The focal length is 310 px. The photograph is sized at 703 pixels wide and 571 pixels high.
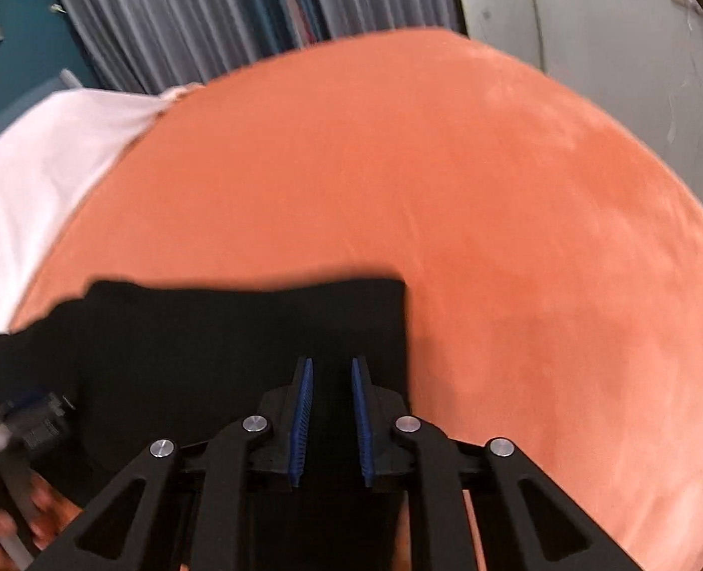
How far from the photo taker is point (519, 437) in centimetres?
14.6

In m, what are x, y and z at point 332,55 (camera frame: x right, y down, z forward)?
(-0.050, -0.790, 0.850)

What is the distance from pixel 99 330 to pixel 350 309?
0.266 meters

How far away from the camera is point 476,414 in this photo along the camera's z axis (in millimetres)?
161

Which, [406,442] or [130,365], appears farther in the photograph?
[130,365]

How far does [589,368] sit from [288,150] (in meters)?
0.430

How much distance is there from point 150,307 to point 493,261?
1.027ft

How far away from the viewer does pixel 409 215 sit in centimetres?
27.1

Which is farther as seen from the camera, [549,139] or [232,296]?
[549,139]

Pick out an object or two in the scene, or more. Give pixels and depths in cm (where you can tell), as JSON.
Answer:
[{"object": "pale wall", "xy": [609, 34]}, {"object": "pants", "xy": [214, 340], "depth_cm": 22.9}]

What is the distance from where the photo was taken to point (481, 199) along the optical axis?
267 millimetres

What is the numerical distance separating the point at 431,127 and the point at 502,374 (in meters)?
0.333

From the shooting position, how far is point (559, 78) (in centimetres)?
120.4

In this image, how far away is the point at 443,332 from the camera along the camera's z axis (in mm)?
198

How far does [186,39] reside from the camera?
4.019ft

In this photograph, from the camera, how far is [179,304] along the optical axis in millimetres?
257

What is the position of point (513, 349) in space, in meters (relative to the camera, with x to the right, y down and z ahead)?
(0.106, 0.041, 0.179)

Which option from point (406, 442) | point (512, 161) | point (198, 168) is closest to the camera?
point (406, 442)
